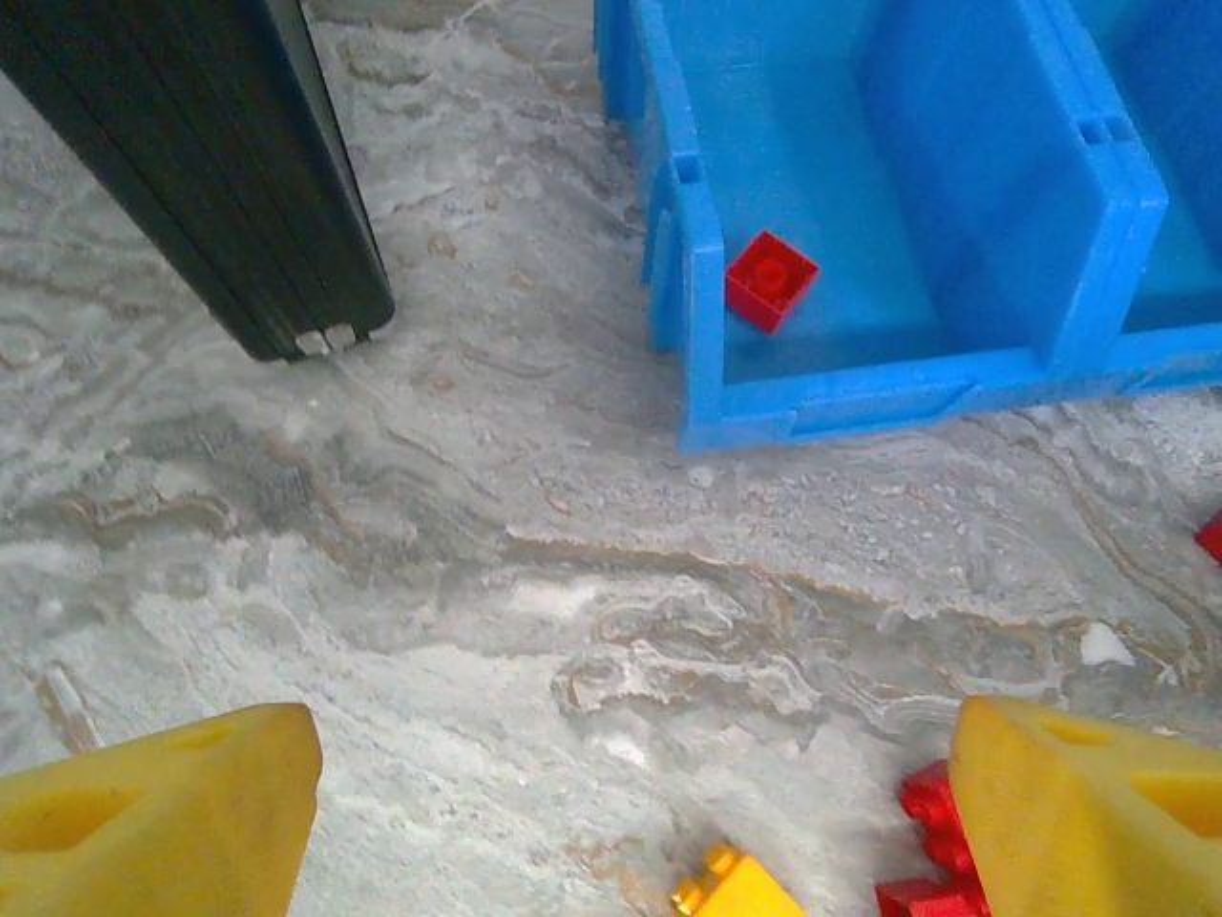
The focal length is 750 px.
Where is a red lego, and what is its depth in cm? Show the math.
Pixel: (770, 276)
Edge pixels: (743, 318), (791, 246)
Span in pixels = sqrt((791 - 743)^2 + (318 - 246)^2) = 87 px
True span: about 3.8 cm
Distance from the camera = focal length * true span / span in pixels = 750 * 3.8 / 87 = 32.8 cm
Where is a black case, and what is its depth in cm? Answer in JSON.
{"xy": [193, 104], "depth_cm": 19.6}
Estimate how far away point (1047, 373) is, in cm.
28.7
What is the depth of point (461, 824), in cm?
27.4
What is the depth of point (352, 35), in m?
0.406
